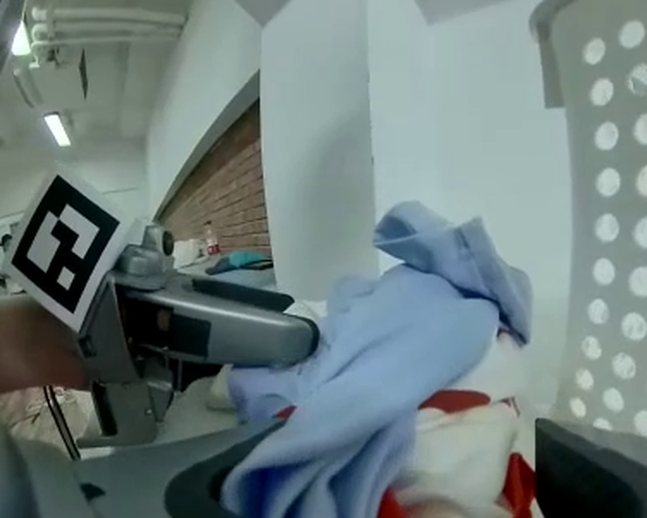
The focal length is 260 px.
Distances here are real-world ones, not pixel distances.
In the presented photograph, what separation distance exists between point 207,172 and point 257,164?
79.1 centimetres

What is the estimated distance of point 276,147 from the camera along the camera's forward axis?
0.627 m

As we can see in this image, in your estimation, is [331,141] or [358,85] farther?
[331,141]

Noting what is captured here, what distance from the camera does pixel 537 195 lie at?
1.100 ft

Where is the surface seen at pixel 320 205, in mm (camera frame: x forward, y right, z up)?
(515, -7, 102)

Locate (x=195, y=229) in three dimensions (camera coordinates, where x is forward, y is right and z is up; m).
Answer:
(2.266, -1.086, 0.260)

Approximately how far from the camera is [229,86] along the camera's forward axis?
0.998 meters

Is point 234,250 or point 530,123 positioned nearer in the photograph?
point 530,123

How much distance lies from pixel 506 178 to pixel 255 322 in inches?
17.86

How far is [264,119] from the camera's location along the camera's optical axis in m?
0.665

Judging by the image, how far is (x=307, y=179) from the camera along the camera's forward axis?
540 mm

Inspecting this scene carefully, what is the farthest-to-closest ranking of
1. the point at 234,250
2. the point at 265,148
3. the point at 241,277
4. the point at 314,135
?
the point at 234,250 → the point at 241,277 → the point at 265,148 → the point at 314,135

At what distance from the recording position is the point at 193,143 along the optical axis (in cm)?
148.9

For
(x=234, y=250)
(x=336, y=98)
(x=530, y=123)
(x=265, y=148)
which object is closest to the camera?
(x=530, y=123)

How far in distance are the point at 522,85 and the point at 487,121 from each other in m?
0.089

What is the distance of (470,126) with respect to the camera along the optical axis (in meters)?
0.416

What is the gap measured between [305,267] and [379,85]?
1.265ft

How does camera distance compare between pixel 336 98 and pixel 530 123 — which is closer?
pixel 530 123

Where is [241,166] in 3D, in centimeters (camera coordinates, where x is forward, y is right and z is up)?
(129.4, -40.2, 44.5)

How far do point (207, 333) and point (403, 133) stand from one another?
0.427 metres

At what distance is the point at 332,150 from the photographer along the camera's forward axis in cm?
46.5

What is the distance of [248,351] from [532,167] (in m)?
0.475

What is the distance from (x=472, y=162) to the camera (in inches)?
16.76
